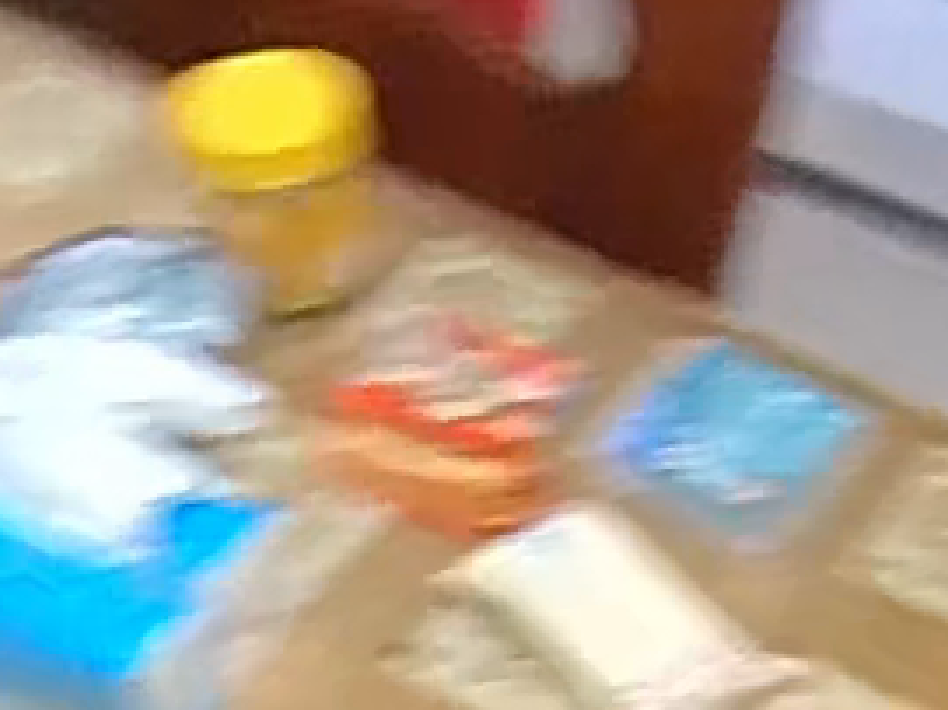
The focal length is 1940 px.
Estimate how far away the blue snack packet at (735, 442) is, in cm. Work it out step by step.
Endpoints: (637, 383), (825, 495)
Actual size ≈ 8.5 cm
Size in the image = √((825 − 637)² + (495 − 383)²) = 219 px
Depth = focal length × actual size ÷ size in the image = 1940 × 8.5 ÷ 219 = 75.3 cm
